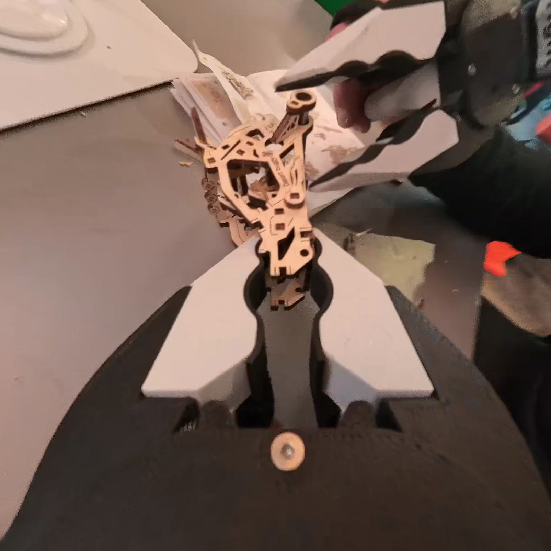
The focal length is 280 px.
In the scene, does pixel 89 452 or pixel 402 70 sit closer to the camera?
pixel 89 452

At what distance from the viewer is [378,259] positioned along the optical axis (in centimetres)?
26.8

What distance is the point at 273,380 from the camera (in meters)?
0.184

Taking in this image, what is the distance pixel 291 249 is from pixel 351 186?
0.080 m

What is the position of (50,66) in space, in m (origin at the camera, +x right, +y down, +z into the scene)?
(-0.159, -0.150, 0.197)

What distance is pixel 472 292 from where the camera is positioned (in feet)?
1.024

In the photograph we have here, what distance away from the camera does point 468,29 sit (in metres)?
0.140

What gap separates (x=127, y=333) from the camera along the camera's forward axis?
161mm

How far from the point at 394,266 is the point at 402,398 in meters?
0.235

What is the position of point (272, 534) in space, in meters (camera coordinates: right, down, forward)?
(0.000, 0.037, 0.043)

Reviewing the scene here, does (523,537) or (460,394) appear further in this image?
(460,394)

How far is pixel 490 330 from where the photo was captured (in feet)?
1.011

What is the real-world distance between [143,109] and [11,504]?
0.245 m

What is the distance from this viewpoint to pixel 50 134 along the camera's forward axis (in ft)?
0.601

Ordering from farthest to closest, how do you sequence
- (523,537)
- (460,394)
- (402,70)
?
(402,70) > (460,394) > (523,537)

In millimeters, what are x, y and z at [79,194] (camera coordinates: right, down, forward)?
(-122, -52, 177)

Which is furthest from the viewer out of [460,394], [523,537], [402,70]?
[402,70]

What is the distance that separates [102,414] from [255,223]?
8.1 centimetres

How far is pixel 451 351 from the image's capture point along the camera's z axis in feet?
0.231

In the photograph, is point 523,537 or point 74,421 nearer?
point 523,537

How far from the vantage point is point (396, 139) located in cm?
15.5
